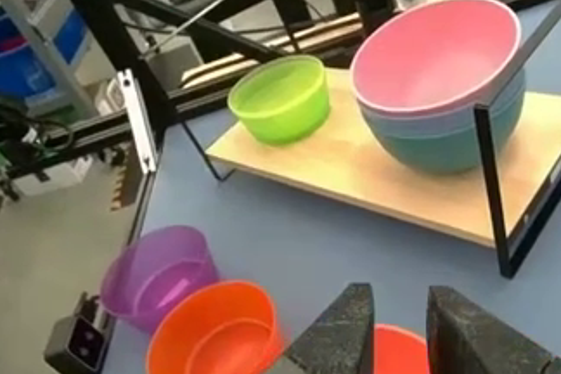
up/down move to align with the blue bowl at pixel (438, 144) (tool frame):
2.0 inches down.
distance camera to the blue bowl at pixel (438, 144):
17.8 inches.
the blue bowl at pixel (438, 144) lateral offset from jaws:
2.4 inches to the right.
